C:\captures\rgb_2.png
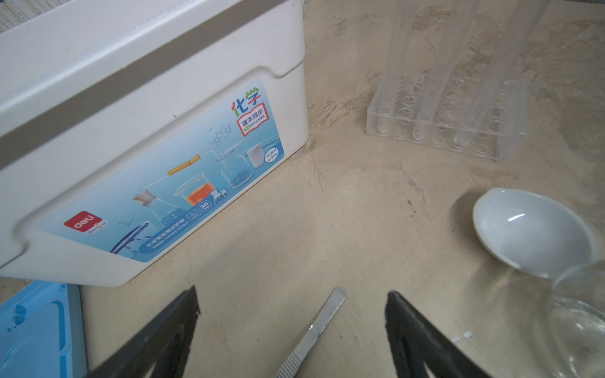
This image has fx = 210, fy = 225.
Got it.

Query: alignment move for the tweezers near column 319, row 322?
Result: 2.4 cm right; 8.2 cm down
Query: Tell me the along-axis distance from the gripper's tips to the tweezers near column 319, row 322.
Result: 4.3 cm
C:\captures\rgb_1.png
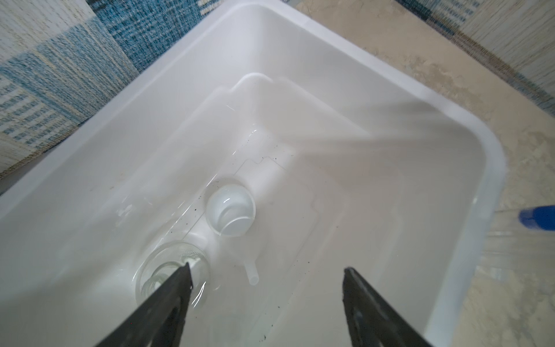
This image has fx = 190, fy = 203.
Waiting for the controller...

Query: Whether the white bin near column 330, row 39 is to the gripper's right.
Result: yes
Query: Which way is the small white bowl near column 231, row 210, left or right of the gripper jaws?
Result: left
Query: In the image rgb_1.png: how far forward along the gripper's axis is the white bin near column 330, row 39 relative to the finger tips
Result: 11.8 cm
